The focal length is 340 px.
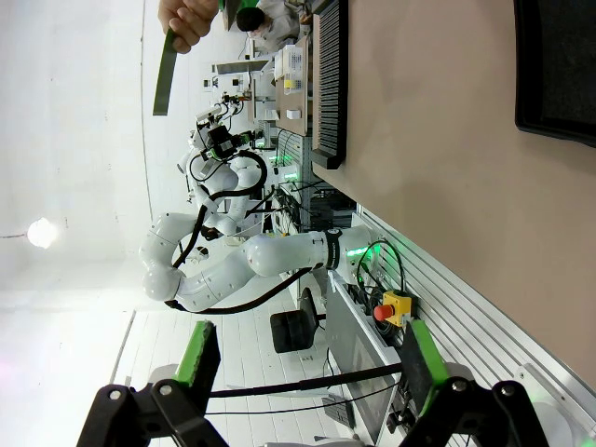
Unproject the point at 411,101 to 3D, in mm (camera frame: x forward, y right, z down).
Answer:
(509, 186, -216)

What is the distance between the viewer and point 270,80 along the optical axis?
3.966 m

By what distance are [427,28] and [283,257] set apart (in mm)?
726

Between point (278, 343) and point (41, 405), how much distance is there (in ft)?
8.193

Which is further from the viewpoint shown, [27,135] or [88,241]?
[88,241]

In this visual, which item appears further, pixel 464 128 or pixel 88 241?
pixel 88 241

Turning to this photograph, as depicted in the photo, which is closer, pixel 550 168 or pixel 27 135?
pixel 550 168

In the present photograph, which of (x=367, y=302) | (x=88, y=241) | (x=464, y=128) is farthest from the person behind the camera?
(x=88, y=241)

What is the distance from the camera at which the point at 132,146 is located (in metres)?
4.617

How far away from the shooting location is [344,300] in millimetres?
1188

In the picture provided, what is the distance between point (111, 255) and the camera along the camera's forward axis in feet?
16.990

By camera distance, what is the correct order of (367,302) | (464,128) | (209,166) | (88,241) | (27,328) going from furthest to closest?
(88,241) > (27,328) > (367,302) > (209,166) > (464,128)

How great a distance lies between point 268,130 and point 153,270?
3.658m

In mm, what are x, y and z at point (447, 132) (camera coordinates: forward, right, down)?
(426, 208, -138)

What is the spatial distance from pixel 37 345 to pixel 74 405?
3.961ft

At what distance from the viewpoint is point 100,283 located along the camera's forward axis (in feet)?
14.737

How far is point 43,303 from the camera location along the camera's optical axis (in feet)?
12.259

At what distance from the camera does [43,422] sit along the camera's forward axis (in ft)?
6.559

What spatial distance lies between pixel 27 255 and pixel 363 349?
6330mm

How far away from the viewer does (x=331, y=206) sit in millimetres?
2569

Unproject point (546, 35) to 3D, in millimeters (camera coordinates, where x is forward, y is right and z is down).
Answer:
(215, 235, -186)

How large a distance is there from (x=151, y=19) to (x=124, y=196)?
110.86 inches

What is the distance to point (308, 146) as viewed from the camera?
2010 mm
